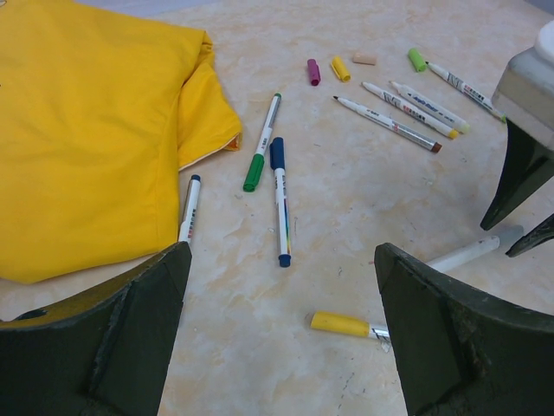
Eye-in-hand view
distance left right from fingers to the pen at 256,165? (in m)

0.026 left

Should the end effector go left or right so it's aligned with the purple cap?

right

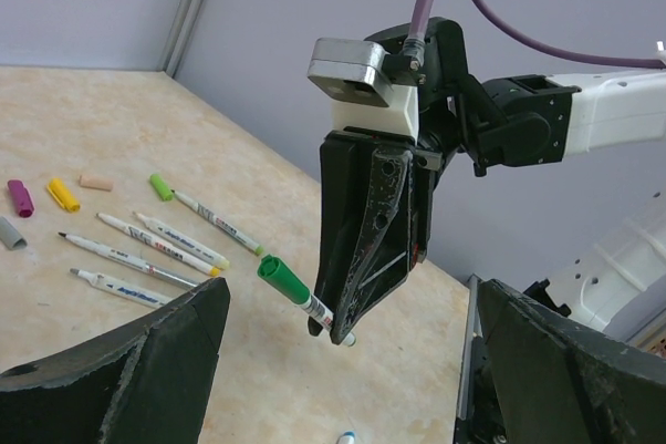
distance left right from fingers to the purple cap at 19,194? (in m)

0.300 left

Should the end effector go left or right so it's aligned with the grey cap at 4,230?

left

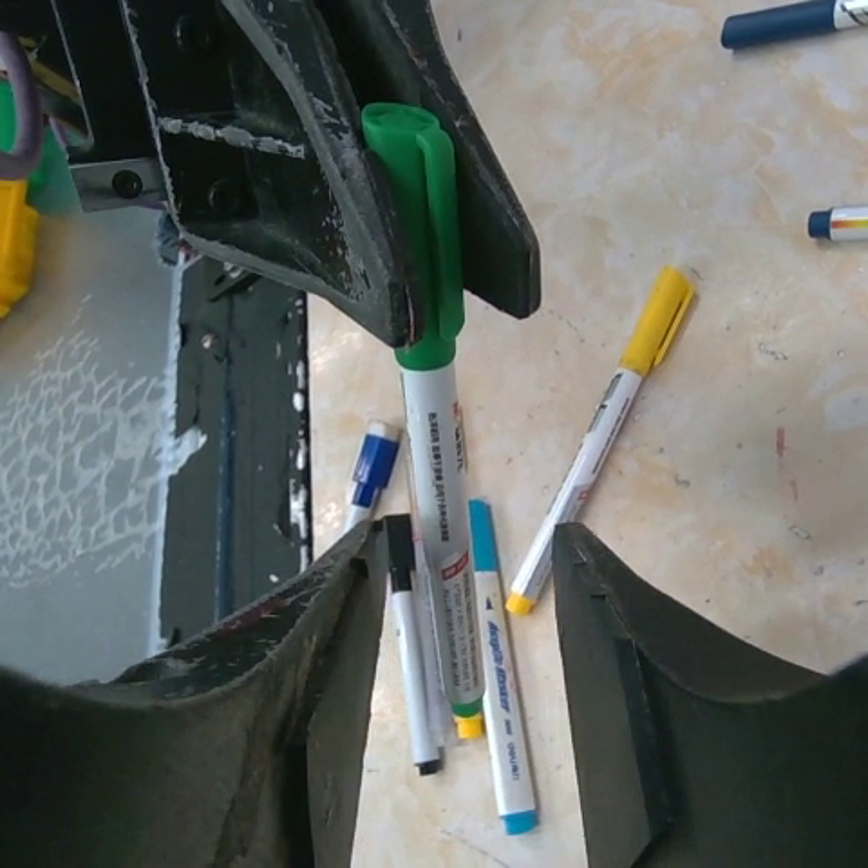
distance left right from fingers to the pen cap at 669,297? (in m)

0.070 right

